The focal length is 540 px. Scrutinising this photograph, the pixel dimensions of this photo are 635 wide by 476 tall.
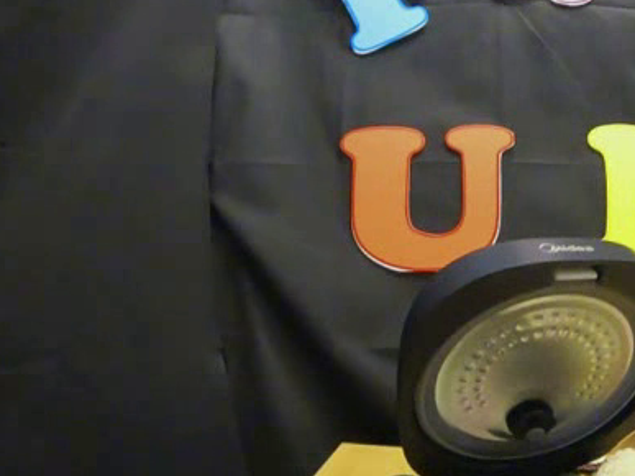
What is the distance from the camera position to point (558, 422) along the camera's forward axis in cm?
36.3

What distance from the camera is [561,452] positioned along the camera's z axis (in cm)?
37.2

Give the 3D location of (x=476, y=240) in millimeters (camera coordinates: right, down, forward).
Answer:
(271, 4, 865)

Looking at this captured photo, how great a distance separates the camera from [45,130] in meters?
0.705

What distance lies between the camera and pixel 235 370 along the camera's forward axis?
3.167ft

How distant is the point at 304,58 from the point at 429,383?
2.659 feet

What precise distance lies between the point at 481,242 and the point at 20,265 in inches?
29.32

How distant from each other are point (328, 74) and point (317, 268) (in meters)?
0.408

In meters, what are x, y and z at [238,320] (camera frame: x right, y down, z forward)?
(-0.152, 0.172, 0.968)

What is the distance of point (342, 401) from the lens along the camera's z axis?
0.923m

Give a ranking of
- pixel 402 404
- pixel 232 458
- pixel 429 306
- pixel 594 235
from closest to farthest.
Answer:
pixel 429 306, pixel 402 404, pixel 594 235, pixel 232 458

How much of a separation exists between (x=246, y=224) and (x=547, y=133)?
22.27 inches

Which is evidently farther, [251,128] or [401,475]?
[251,128]

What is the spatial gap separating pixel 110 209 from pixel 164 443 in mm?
447

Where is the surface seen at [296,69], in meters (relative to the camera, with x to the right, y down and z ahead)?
(-0.055, -0.360, 0.958)

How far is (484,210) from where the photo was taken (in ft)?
2.833

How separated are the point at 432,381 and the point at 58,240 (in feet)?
2.054

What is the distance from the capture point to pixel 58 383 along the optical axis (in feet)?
2.308

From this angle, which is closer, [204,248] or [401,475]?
[401,475]

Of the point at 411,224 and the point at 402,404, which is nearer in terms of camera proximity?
the point at 402,404

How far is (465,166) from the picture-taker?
874 millimetres

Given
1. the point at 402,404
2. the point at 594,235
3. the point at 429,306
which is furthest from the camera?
the point at 594,235

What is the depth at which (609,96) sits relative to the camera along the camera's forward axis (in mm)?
808
